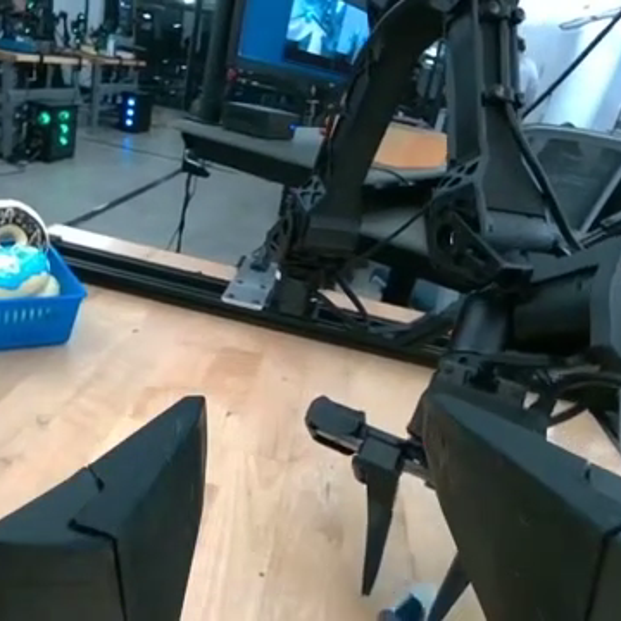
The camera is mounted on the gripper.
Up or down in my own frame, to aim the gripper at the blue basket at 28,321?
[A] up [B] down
B
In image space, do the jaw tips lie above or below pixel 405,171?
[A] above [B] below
B
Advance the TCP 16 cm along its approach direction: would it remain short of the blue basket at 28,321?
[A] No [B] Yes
B
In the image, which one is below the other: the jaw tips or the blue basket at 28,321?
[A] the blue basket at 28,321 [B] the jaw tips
B
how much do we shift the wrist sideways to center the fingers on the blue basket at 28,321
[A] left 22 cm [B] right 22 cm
A
